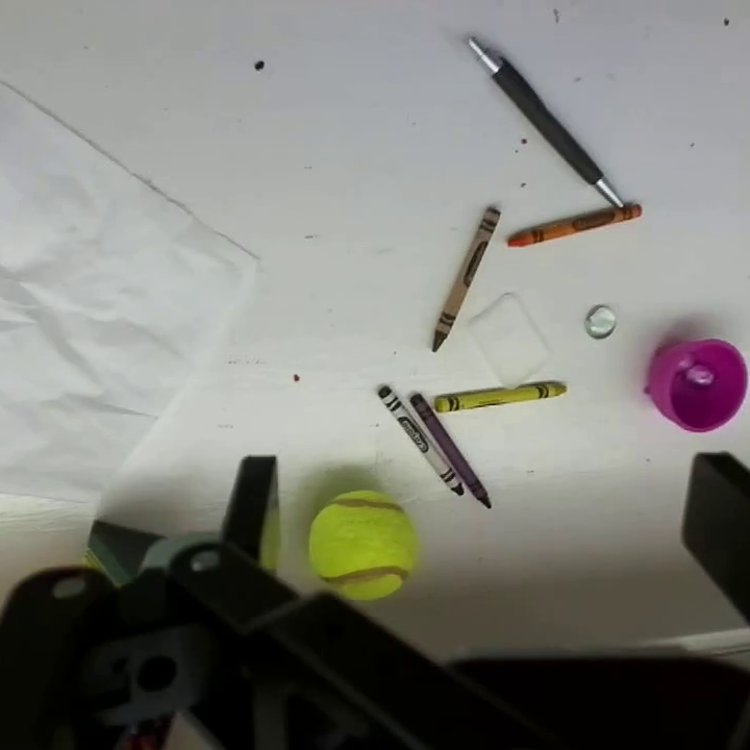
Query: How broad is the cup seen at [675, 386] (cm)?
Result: 6.3 centimetres
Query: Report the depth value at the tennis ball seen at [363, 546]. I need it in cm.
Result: 42.2 centimetres
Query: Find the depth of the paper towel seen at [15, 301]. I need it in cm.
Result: 40.7 centimetres
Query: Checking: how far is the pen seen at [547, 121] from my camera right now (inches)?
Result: 17.8 inches
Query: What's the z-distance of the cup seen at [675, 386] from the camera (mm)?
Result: 512 millimetres
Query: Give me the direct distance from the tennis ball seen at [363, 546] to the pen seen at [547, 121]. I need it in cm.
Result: 27.0 centimetres
